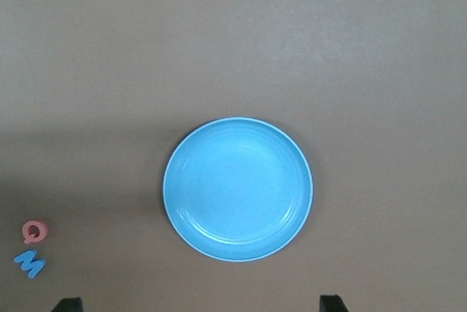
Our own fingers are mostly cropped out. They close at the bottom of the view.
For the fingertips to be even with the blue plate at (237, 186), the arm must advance 385 mm.
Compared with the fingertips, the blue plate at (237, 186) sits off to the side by 26 mm right.
